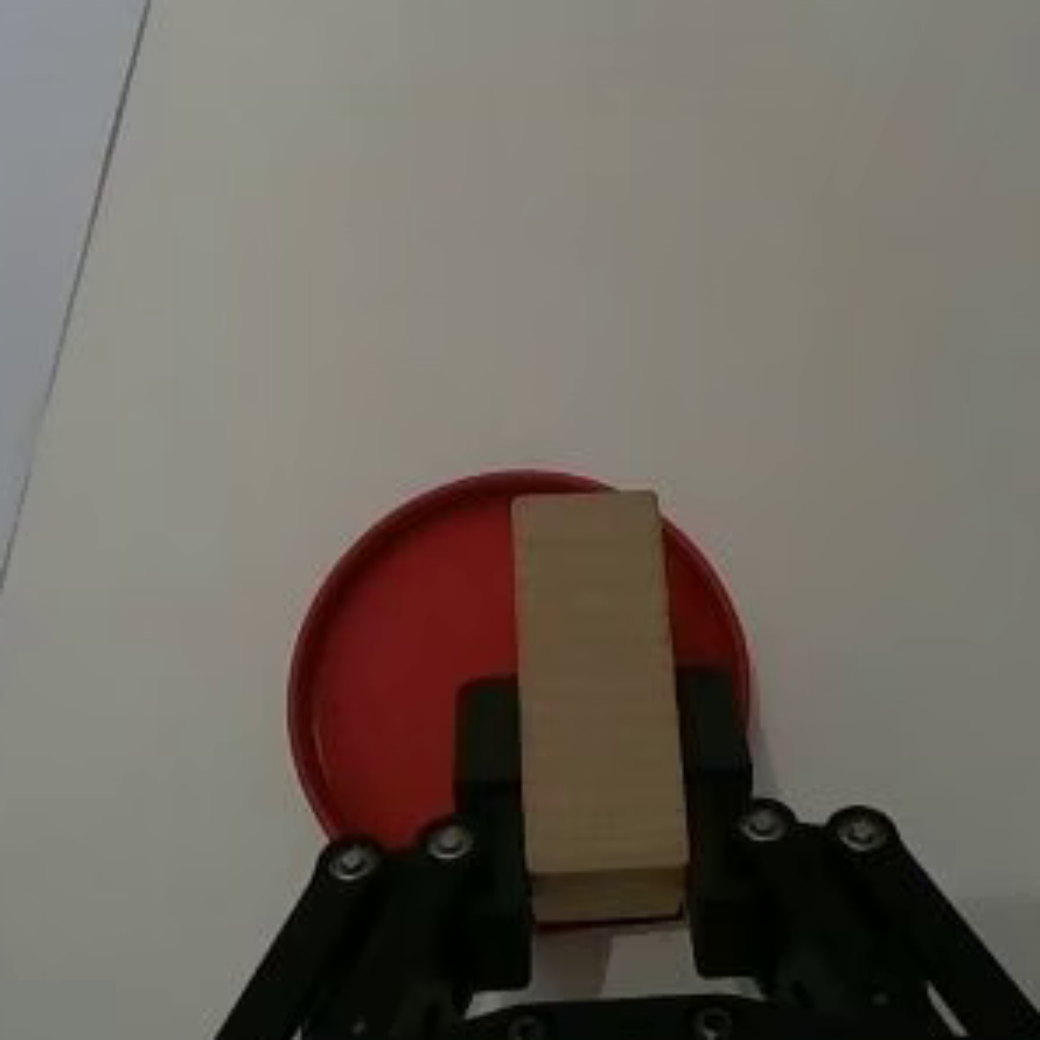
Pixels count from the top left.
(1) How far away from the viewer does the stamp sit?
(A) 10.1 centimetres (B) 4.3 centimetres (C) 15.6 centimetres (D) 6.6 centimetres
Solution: (C)
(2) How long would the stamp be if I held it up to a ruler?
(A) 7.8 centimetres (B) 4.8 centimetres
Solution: (B)
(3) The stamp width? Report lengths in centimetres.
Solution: 1.8 centimetres
